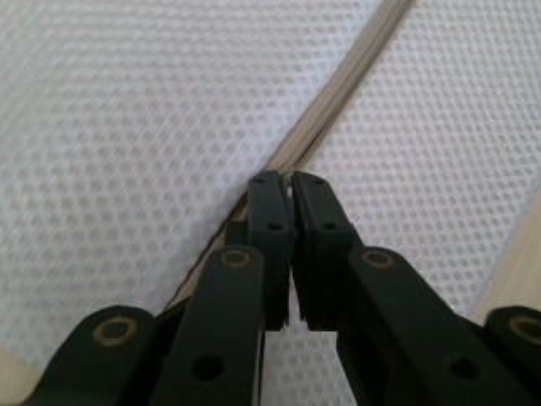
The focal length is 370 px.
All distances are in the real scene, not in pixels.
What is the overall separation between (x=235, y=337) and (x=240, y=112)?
0.077 metres

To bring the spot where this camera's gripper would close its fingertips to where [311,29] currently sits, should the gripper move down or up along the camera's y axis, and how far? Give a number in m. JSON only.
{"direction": "up", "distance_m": 0.062}

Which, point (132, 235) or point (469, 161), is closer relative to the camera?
point (132, 235)

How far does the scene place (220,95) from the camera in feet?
0.399

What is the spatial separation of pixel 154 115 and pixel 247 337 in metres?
0.087

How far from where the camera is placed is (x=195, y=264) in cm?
10.4

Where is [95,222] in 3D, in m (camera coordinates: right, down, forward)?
(-0.053, 0.006, 0.109)

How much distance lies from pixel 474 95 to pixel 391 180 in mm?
49

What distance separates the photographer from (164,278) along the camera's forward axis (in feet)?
0.341

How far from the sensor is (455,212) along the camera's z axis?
0.129 m

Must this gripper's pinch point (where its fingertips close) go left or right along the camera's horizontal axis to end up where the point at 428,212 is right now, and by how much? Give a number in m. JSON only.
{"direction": "right", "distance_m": 0.048}

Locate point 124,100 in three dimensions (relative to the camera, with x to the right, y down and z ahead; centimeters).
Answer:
(-4.7, -3.3, 11.6)

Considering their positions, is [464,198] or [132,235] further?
[464,198]

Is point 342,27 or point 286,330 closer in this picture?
point 286,330

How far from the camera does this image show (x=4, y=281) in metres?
0.101

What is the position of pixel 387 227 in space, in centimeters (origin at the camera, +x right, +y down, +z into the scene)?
(3.8, 0.8, 12.1)

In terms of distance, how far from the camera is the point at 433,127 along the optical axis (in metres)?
0.134

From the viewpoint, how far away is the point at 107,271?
0.106 m

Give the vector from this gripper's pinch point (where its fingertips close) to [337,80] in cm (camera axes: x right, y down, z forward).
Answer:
(1.5, -4.3, 1.1)

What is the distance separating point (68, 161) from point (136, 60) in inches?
1.54

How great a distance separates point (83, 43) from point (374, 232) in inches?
4.35

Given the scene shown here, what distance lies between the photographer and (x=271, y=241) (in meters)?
0.079

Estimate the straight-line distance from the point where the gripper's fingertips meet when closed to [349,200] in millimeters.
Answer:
19

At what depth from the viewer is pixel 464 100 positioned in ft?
0.454
